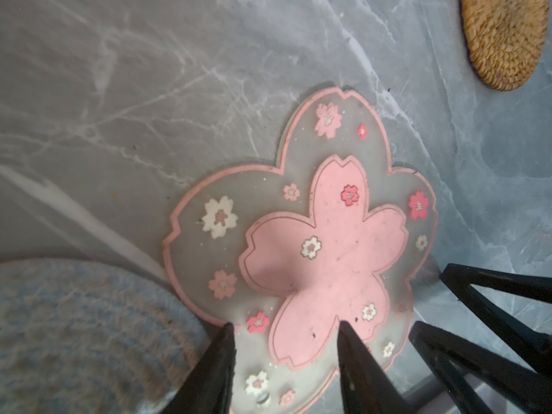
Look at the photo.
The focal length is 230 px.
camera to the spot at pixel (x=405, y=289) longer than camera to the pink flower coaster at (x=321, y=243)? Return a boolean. true
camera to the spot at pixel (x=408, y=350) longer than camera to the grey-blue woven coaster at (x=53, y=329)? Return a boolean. true
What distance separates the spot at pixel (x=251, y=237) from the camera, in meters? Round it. 0.10 m
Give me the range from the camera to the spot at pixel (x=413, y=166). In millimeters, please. 136 mm
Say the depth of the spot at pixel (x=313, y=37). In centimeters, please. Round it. 10 cm
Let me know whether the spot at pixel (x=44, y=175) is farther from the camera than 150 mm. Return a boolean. false
